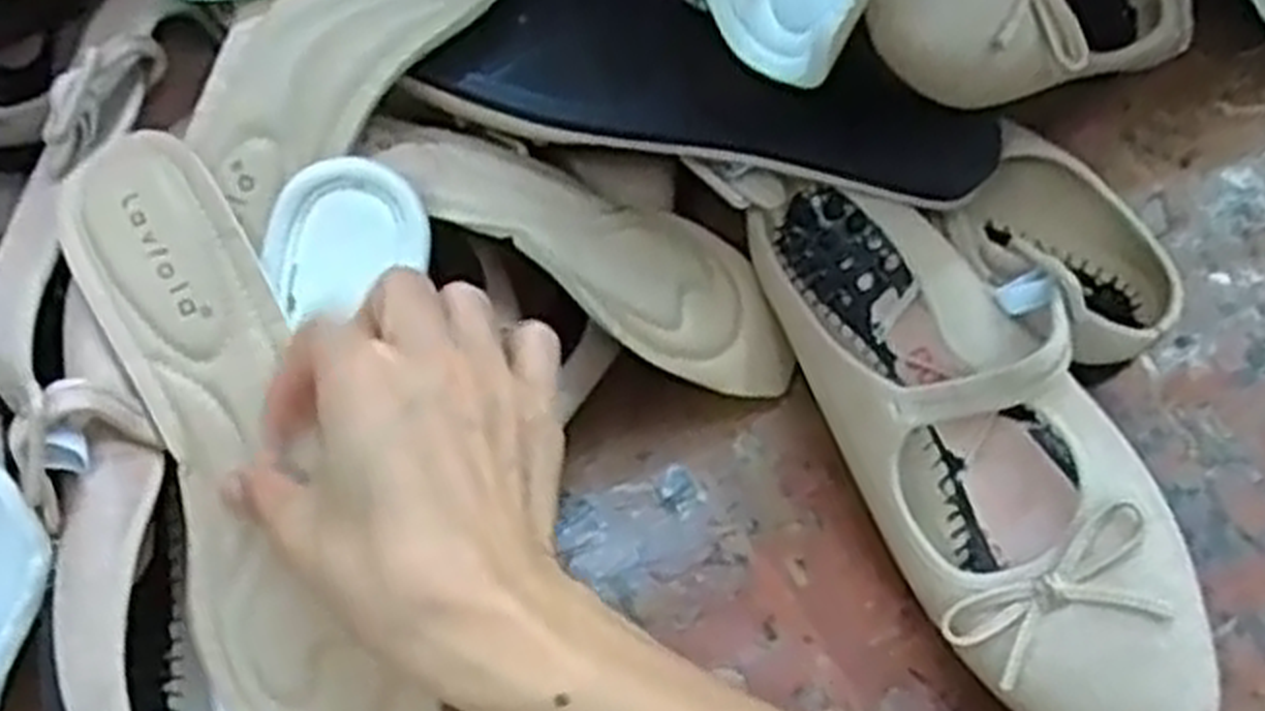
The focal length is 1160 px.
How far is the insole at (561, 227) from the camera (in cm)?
42.9
